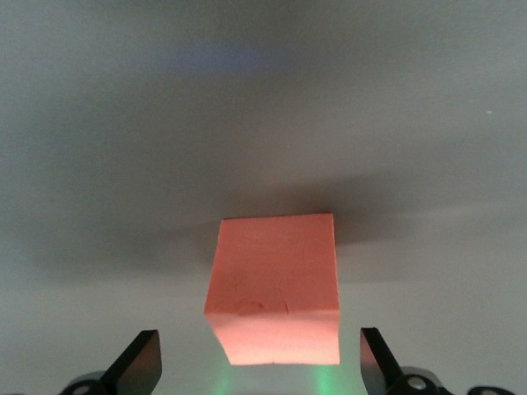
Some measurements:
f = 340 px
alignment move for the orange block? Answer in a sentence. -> The move is 0.6 centimeters to the right and 1.6 centimeters up.
